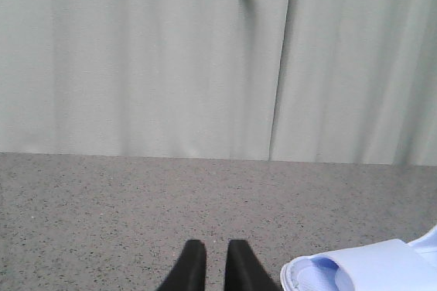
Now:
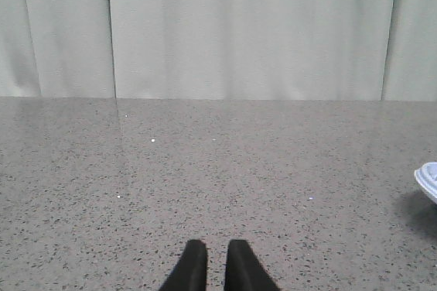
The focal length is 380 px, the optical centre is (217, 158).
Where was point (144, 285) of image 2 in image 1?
out of view
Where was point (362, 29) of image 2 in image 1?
[252, 97]
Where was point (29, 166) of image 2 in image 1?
out of view
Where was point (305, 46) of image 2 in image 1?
[201, 109]
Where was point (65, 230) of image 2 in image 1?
out of view
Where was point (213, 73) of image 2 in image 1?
[109, 129]
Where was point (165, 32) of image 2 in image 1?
[56, 87]
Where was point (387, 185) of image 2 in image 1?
hidden
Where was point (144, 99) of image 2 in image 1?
[30, 153]
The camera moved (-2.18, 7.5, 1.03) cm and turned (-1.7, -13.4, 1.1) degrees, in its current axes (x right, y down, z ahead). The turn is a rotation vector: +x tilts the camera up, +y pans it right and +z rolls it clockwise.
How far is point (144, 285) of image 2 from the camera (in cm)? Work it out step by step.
In image 1: out of view, so can't triangulate
Estimated depth ≈ 23.0 cm
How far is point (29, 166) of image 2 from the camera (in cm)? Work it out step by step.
In image 1: out of view, so can't triangulate
Estimated depth ≈ 38.1 cm
